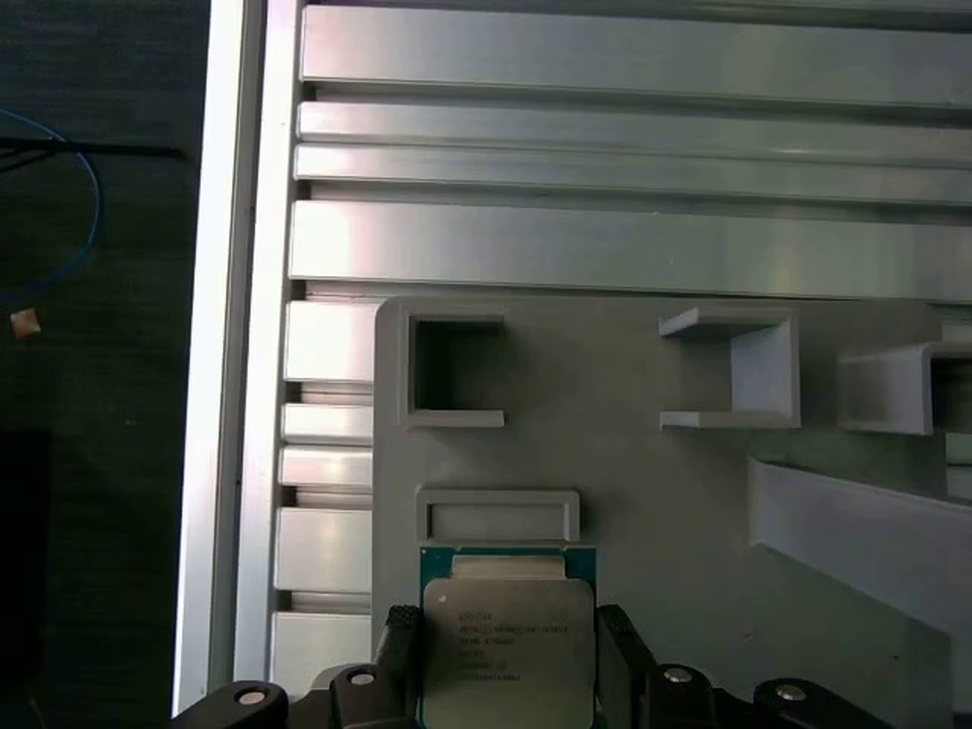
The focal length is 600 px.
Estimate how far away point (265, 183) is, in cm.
23.4
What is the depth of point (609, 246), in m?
0.23
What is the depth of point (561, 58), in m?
0.24
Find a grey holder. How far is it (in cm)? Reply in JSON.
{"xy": [913, 391], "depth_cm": 19.1}
